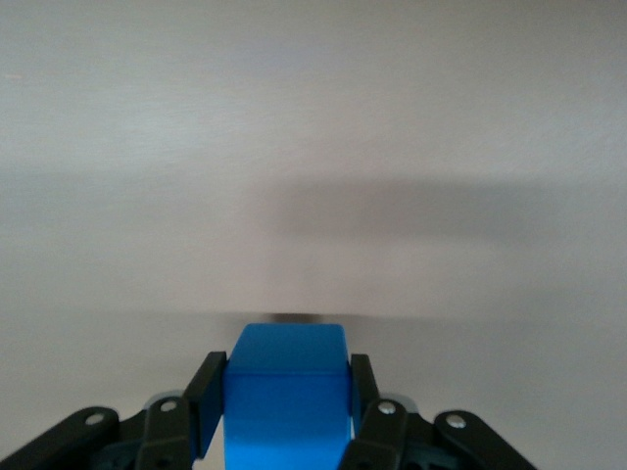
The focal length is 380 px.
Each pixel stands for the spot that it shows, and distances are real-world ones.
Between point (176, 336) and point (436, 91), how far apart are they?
0.636ft

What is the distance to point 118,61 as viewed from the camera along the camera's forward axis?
18.8cm

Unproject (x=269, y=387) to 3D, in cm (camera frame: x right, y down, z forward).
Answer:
(-1.8, 5.9, 14.8)

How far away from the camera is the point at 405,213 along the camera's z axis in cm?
20.1

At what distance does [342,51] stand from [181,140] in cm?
9.3

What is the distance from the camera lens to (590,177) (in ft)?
0.644

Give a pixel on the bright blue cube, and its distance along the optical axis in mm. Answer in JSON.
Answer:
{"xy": [286, 396], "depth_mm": 149}

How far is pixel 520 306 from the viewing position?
211 mm

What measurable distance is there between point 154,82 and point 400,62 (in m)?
0.123

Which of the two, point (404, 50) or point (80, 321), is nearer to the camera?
point (404, 50)

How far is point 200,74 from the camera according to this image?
0.619 feet

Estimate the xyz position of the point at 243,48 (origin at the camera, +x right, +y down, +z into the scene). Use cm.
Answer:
(-3.6, -9.3, 18.6)

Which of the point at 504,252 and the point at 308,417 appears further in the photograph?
the point at 504,252

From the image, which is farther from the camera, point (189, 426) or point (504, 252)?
point (504, 252)

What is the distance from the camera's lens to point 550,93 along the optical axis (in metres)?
0.188

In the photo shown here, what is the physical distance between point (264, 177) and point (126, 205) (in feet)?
0.249

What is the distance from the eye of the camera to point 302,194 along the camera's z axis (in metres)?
0.200

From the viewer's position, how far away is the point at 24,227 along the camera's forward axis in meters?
0.206
